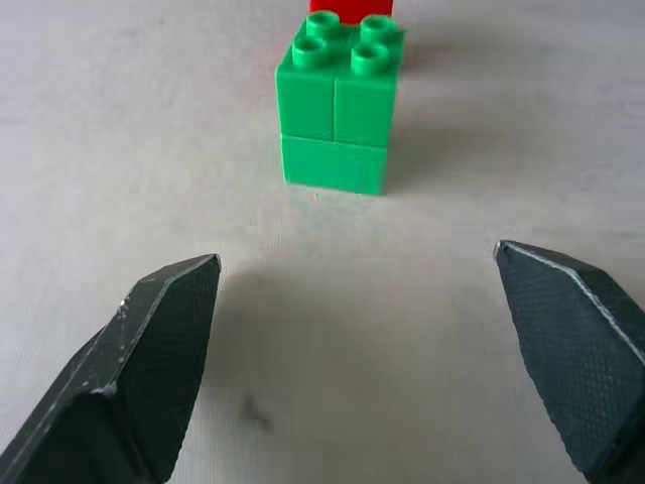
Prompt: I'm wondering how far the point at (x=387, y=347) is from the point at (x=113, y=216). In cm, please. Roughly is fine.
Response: 9 cm

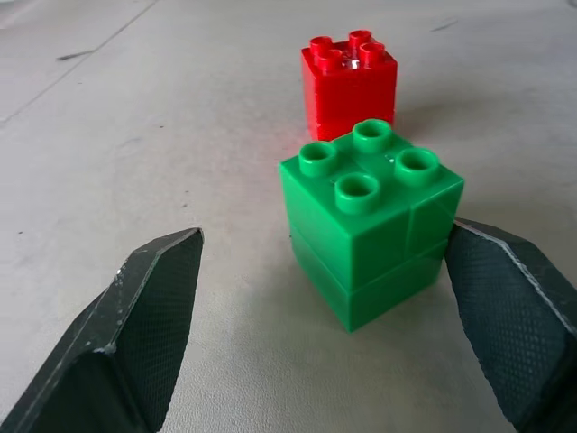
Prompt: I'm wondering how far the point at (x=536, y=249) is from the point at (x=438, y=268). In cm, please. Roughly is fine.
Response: 3 cm

